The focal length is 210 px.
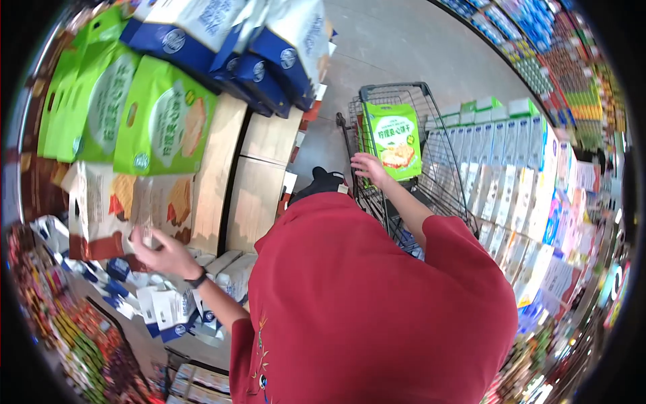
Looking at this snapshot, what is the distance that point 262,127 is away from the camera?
77.8 centimetres

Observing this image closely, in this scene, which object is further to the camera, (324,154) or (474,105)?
(324,154)

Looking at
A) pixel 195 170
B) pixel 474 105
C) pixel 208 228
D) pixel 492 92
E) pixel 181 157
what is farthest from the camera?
pixel 492 92

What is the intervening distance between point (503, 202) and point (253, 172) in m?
1.106

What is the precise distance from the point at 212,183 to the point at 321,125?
112.5cm

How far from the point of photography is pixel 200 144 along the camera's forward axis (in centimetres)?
60.0

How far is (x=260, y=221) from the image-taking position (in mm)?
841

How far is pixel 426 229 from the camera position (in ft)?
1.170

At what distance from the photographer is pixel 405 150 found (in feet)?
2.960

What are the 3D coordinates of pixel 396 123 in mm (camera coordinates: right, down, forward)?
(343, -347, 862)

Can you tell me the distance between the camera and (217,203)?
67.8 centimetres

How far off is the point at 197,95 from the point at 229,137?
19.9 centimetres

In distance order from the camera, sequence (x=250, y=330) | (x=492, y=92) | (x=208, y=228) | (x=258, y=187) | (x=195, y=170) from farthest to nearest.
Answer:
1. (x=492, y=92)
2. (x=258, y=187)
3. (x=208, y=228)
4. (x=195, y=170)
5. (x=250, y=330)

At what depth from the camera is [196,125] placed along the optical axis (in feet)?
1.760

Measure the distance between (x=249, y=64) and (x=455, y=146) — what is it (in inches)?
52.47

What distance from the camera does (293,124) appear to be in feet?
2.583

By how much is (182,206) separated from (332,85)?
1459mm

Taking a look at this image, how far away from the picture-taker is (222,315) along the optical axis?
0.394 metres

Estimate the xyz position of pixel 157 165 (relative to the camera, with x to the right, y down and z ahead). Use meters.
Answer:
(-0.421, -0.088, 0.408)

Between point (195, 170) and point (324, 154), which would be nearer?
point (195, 170)

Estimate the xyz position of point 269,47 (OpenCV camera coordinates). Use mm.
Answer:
(-115, -339, 363)

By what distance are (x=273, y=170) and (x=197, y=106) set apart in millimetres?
395

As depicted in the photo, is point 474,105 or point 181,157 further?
point 474,105
